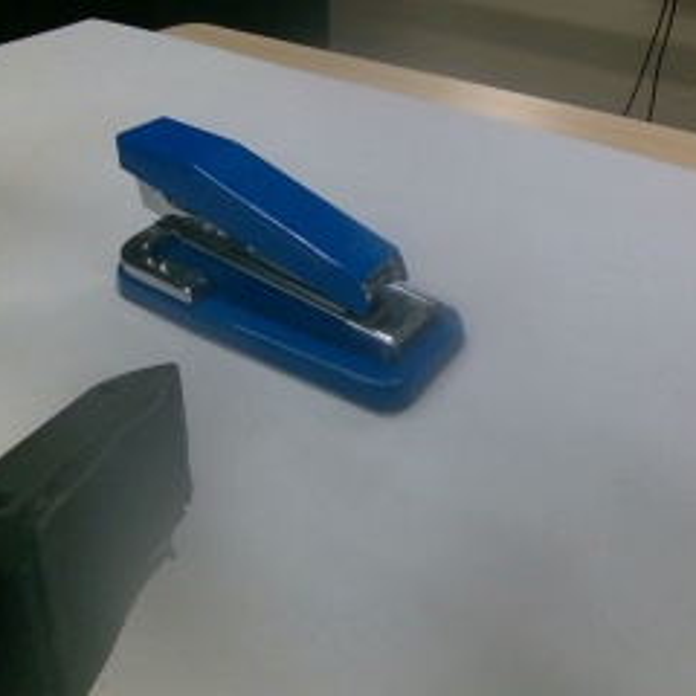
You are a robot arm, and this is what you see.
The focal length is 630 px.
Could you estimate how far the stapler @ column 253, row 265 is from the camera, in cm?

21.8

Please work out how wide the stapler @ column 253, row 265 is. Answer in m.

0.058

